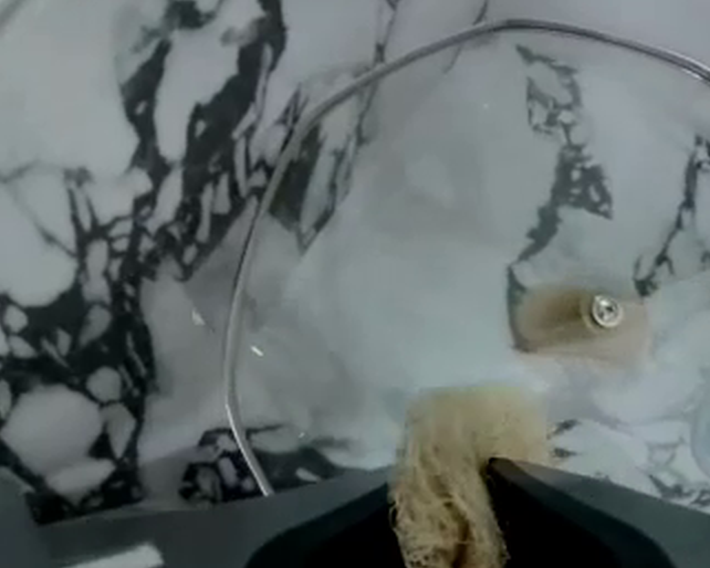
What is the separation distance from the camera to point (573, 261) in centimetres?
15.9

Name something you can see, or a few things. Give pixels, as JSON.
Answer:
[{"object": "marble sink", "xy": [58, 195]}, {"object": "glass lid", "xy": [434, 195]}]

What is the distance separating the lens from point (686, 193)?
0.145 meters

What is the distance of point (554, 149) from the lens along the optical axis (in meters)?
0.181

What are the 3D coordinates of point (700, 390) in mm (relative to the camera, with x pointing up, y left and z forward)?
(-60, -186, 114)

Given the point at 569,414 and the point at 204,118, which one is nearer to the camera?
the point at 204,118

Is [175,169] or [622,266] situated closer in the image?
[175,169]

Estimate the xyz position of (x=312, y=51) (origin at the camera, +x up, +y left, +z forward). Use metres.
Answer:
(0.097, 0.023, 0.132)

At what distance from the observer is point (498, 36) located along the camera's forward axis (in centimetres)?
21.8

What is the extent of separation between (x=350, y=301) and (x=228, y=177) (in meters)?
0.087

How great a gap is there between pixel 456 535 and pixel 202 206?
146mm

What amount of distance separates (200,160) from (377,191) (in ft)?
0.353

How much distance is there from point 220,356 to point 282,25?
152mm

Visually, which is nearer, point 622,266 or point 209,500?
point 622,266

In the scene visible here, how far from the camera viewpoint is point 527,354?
0.152 m

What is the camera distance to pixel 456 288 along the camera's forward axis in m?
0.173

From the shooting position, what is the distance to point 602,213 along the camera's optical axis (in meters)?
0.161

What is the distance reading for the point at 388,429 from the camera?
161 millimetres
